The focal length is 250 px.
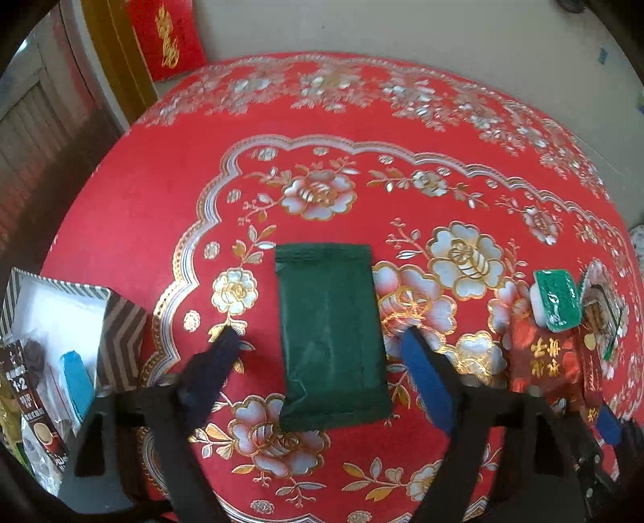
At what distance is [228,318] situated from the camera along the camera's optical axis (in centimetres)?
12.5

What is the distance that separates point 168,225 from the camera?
0.155 m

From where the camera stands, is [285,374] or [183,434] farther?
[285,374]

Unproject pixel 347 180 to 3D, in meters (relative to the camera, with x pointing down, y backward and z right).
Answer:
(-0.061, -0.167, 0.020)

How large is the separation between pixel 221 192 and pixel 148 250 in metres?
0.069

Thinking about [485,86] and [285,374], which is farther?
[485,86]

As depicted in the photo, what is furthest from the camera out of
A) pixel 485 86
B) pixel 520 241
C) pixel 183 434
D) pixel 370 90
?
pixel 485 86

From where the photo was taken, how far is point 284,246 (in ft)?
0.452

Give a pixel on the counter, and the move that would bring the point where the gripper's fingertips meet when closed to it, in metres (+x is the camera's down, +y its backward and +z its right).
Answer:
(133, 193), offset (-0.101, -0.043, -0.170)

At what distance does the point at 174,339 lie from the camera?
4.70 inches

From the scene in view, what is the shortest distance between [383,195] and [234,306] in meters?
0.118

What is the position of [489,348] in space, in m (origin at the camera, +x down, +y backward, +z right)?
(0.048, -0.114, 0.099)

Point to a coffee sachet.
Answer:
(30, 396)

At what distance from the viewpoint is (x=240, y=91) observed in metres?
0.247

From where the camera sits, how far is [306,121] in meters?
0.203

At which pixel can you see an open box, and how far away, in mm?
[121,326], 97 mm

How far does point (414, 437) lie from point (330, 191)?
15.6cm

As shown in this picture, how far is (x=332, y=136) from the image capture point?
190 mm

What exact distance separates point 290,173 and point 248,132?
0.076 m

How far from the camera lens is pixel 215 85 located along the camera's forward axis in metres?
0.266

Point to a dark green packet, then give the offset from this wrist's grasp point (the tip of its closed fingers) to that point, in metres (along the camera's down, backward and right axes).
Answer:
(330, 338), offset (-0.001, 0.018, 0.006)
